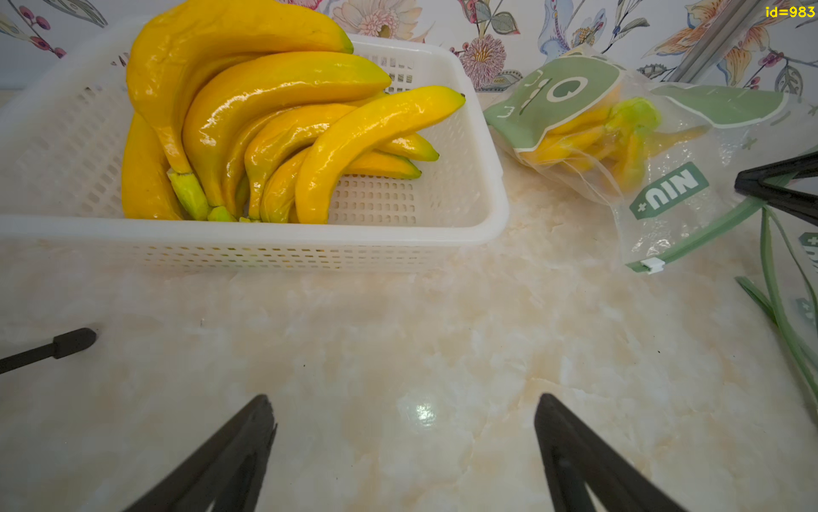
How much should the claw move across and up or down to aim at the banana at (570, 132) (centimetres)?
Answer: Right: 17.6 centimetres, up: 5.3 centimetres.
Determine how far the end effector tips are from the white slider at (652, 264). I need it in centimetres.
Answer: 28.1 centimetres.
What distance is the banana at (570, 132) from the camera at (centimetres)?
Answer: 30.4 centimetres.
